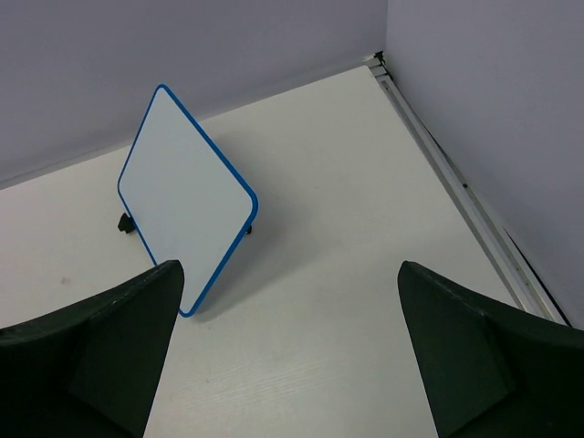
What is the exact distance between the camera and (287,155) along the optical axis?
2.038ft

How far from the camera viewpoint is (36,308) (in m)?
0.561

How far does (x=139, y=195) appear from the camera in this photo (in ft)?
1.881

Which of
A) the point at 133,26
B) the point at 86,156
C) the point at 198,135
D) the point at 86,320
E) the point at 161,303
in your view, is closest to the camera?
the point at 86,320

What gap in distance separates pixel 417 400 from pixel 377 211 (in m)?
0.254

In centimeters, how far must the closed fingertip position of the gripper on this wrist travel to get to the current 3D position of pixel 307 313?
35.0

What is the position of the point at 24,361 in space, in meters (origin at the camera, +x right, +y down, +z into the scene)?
(-0.047, 0.026, 0.063)

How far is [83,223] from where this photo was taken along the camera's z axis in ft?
2.066

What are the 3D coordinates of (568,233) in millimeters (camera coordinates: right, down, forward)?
(315, 17, 400)

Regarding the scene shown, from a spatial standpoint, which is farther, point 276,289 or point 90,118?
point 90,118

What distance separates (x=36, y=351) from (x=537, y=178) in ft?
1.630

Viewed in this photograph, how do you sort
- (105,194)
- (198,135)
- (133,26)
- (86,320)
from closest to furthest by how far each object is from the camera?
(86,320), (198,135), (133,26), (105,194)

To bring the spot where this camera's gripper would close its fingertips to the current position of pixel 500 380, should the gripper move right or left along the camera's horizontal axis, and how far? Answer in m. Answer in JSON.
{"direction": "right", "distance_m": 0.047}

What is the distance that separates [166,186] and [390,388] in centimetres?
39.8

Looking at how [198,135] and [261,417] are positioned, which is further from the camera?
[198,135]

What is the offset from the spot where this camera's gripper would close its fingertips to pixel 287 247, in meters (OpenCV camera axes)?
(0.000, 0.026, 0.385)

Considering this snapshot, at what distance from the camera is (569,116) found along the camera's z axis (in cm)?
34.8

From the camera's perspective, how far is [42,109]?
64.9cm

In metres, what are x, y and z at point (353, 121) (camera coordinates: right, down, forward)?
(0.112, -0.169, 0.631)

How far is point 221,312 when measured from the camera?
0.503 m

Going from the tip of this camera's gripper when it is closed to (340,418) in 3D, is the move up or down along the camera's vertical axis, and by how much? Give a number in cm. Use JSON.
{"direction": "down", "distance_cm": 21.4}

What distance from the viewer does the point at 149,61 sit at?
623mm

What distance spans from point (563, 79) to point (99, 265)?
0.655 meters

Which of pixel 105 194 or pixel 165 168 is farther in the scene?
pixel 105 194

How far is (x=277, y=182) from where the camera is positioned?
59.7 cm

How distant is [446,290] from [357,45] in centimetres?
70.6

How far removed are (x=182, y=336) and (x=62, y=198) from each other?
384 millimetres
